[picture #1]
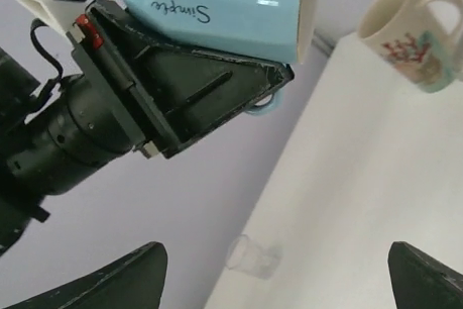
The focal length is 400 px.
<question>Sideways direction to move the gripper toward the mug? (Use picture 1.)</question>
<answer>right</answer>
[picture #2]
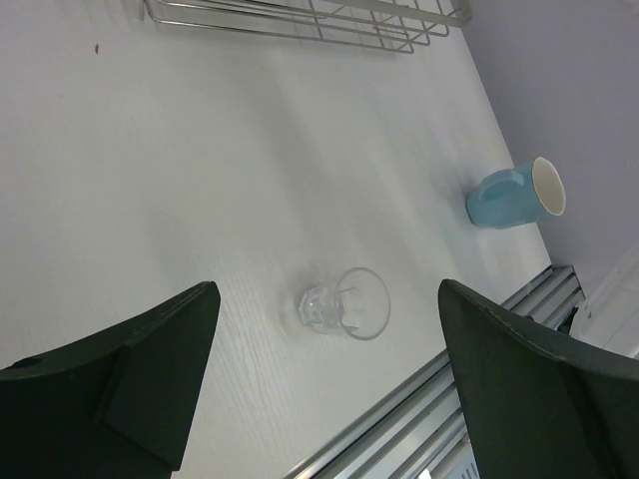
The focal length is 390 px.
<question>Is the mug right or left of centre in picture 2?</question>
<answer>right</answer>
